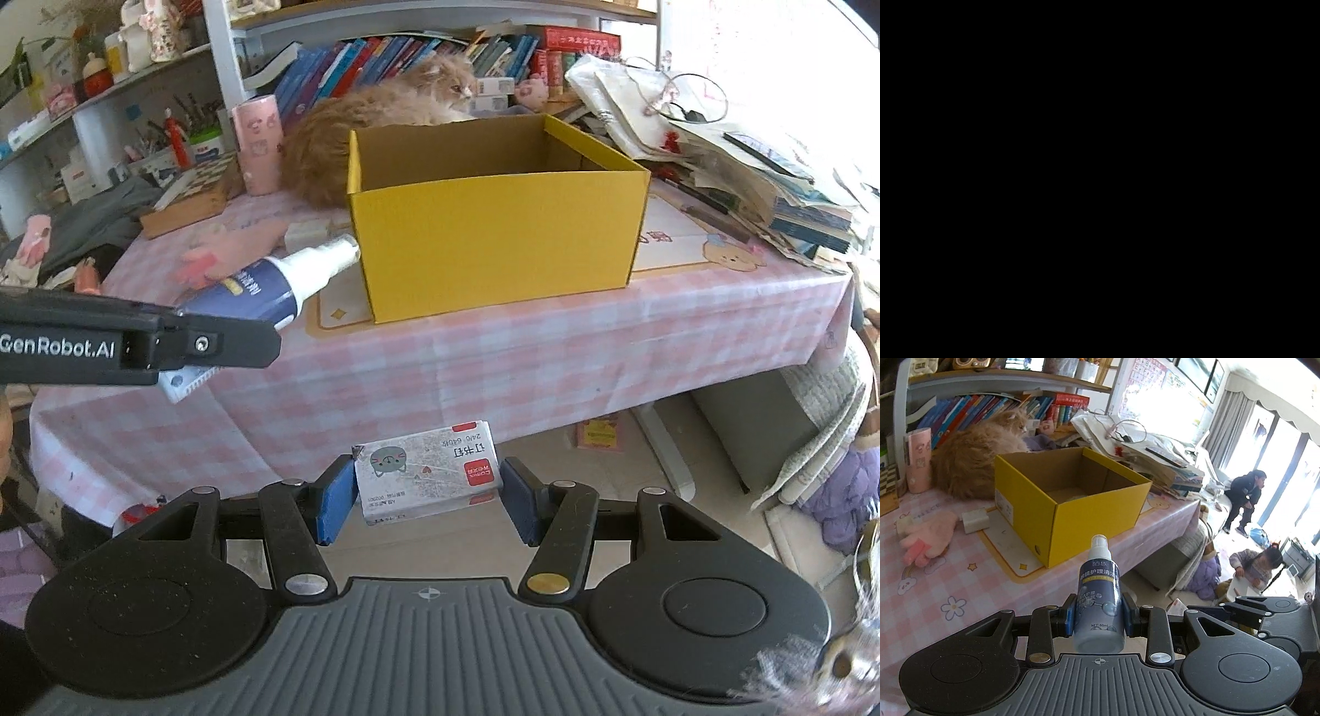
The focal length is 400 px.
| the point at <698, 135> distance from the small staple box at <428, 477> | 26.0 inches |
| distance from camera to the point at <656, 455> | 40.9 inches |
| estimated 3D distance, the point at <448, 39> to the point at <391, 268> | 28.8 inches |
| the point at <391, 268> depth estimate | 12.2 inches |
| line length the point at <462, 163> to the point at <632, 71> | 22.8 inches |
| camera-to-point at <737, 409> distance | 34.1 inches |
